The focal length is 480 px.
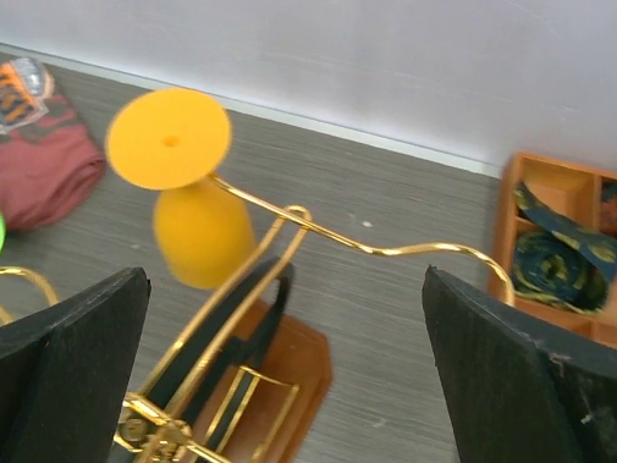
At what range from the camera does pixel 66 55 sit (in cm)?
65.6

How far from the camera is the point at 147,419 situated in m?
0.191

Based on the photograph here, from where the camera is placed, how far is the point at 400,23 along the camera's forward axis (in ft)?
1.512

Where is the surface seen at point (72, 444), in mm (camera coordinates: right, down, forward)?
(-49, 45, 99)

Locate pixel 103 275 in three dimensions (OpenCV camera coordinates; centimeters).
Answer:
(-22.5, 4.8, 51.6)

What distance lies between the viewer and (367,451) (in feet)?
1.487

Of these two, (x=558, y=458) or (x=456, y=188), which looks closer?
(x=558, y=458)

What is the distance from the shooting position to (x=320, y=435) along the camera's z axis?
0.458 metres

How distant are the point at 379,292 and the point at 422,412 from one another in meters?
0.124

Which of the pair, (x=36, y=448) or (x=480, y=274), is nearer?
(x=36, y=448)

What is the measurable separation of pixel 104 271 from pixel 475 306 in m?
0.484

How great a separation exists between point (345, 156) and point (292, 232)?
120 millimetres

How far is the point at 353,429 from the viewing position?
461 mm

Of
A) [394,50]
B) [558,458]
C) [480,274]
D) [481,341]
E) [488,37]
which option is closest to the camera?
[558,458]

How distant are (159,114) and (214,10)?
27.0cm

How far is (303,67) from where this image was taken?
21.66 inches

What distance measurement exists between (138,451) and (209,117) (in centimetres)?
19.1

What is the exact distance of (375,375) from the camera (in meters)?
0.482

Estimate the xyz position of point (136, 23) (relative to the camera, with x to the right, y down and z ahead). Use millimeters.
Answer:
(-208, -251, 564)

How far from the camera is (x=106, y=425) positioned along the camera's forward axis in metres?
0.118

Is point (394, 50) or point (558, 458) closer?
point (558, 458)

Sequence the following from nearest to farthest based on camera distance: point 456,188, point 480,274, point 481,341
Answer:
1. point 481,341
2. point 480,274
3. point 456,188

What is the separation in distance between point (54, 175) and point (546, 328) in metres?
0.561
